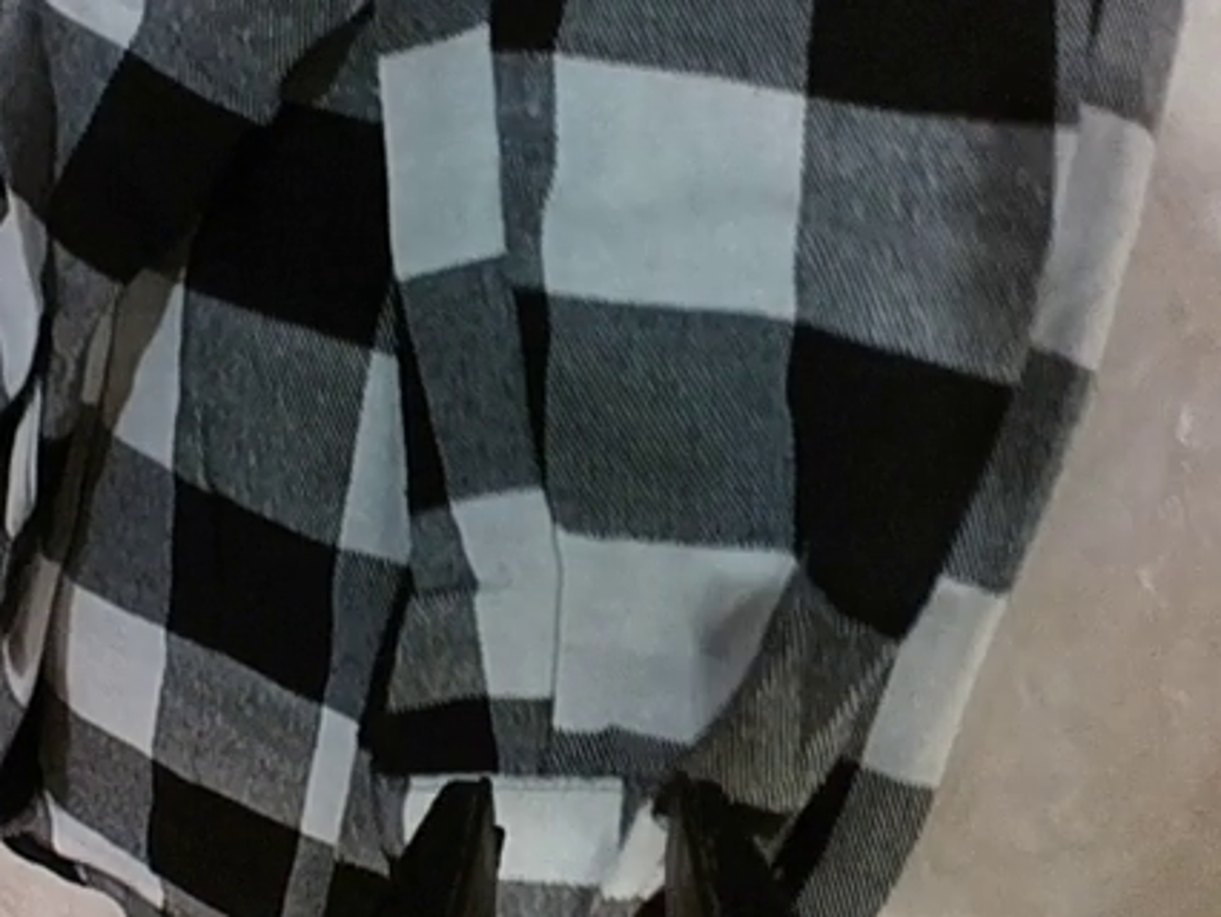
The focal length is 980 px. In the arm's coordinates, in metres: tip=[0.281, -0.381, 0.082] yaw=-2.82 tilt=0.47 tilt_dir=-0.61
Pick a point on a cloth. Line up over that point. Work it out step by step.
Cloth: pixel (531, 118)
Spot straight below the gripper: (699, 610)
Offset right in the image: about -0.029 m
Offset up in the image: about 0.081 m
Image right, in the arm's axes = (cos(yaw), sin(yaw)) = (cos(-2.82), sin(-2.82)) = (-0.949, -0.316)
Image up, in the arm's axes = (-sin(yaw), cos(yaw)) = (0.316, -0.949)
Move = offset right * image right + offset up * image up = -0.029 * (-0.949, -0.316) + 0.081 * (0.316, -0.949) = (0.053, -0.068) m
Goal = tip + move = (0.281, -0.381) + (0.053, -0.068) = (0.334, -0.449) m
Length of the move = sqrt(0.053^2 + (-0.068)^2) = 0.086 m
Lined up to begin with (within 0.02 m)? 0.086 >= 0.02, so no
